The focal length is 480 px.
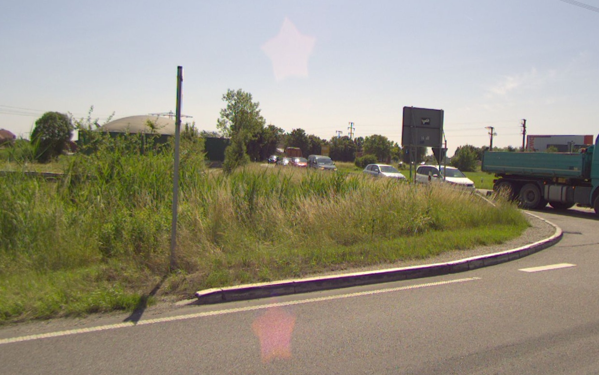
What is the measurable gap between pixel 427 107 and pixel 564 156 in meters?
5.80

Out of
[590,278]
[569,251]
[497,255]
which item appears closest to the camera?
[590,278]

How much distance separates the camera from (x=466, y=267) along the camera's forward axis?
804 centimetres

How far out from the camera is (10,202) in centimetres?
739

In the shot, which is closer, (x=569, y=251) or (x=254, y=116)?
(x=569, y=251)

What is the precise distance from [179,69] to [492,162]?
1958 cm

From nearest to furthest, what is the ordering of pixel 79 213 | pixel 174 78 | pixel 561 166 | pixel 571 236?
pixel 174 78, pixel 79 213, pixel 571 236, pixel 561 166

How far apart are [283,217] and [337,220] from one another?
4.15 ft

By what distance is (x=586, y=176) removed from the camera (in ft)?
66.1

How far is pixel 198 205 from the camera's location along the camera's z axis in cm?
916

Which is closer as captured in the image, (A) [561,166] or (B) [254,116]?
(A) [561,166]

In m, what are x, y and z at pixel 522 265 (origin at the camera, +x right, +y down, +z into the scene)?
(3.88, 1.30, 8.31)

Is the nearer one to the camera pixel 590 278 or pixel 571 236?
pixel 590 278

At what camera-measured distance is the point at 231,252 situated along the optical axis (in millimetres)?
7707

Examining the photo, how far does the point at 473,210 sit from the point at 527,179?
973 cm

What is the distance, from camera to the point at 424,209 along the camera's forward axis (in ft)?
38.2

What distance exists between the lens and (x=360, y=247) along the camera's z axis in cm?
804

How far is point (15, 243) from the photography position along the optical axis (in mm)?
6843

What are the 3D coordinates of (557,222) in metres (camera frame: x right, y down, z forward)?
(8.24, 1.07, 15.20)

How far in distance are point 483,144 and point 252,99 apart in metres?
47.3

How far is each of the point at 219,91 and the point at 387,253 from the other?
6275 centimetres

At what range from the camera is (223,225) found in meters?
8.75

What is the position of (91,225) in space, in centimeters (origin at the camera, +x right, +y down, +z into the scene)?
(-329, 57, 756)
